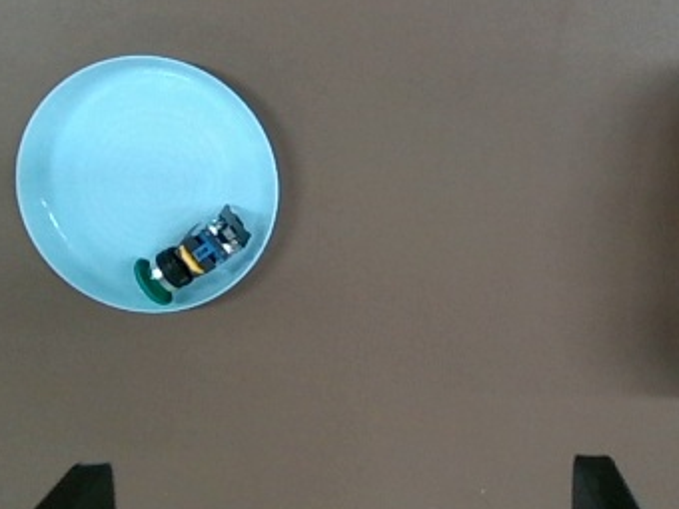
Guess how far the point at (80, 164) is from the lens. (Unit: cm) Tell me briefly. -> In this image, the depth of the point at (80, 164) is roughly 57.1 cm.
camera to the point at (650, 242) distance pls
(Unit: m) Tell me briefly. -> Measured from the camera, the point at (650, 242) is 0.562 m away.
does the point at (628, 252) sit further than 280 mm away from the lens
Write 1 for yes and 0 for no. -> 1
